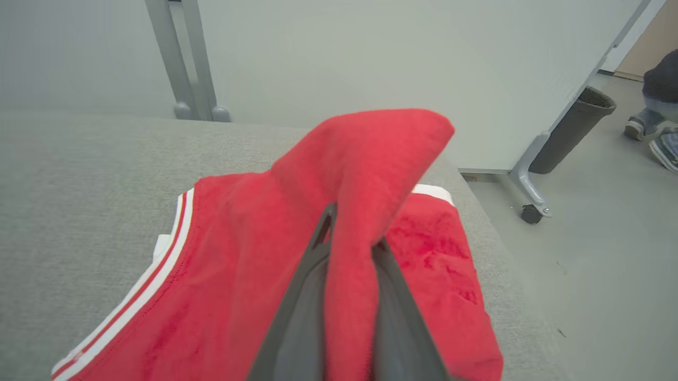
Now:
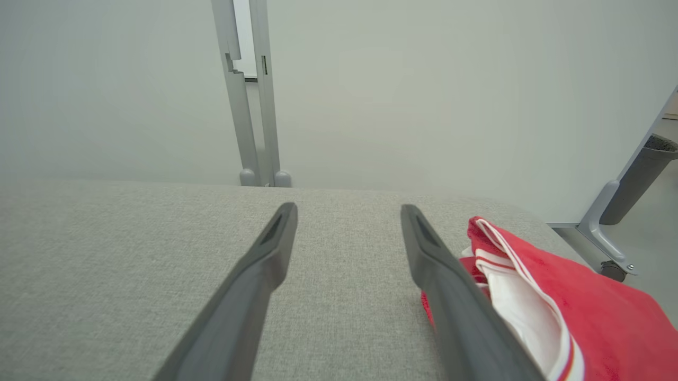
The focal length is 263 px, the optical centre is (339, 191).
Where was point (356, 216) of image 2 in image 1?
[265, 149]
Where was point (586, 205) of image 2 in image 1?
[517, 153]
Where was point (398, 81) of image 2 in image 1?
[337, 13]
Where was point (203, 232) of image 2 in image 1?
[104, 160]
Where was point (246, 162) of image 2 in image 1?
[179, 96]
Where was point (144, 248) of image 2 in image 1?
[42, 174]
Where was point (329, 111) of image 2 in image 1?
[265, 44]
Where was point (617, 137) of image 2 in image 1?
[552, 88]
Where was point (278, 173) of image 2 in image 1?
[216, 109]
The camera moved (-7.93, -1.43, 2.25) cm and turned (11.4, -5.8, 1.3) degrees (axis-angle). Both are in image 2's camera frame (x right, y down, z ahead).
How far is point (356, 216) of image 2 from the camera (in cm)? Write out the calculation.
In image 1: (265, 149)
Lens distortion: small
Without the rotation = (265, 149) rotated by (-11.4, 5.8, -1.3) degrees = (293, 203)
Parallax in x = 293 − 356 = -63 px
Pixels from centre = 293 − 339 = -46 px
Depth = (focal length × move right − pixels from centre × move ahead) / parallax = (263 × (-7.93) − (-46) × 2.25) / (-63) = (-2085.59 − (-103.5)) / (-63) = -1982.09 / (-63) = 31.5 cm
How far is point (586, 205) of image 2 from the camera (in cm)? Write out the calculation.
In image 1: (517, 153)
Lens distortion: too large to triangulate
Depth ≈ 75.8 cm
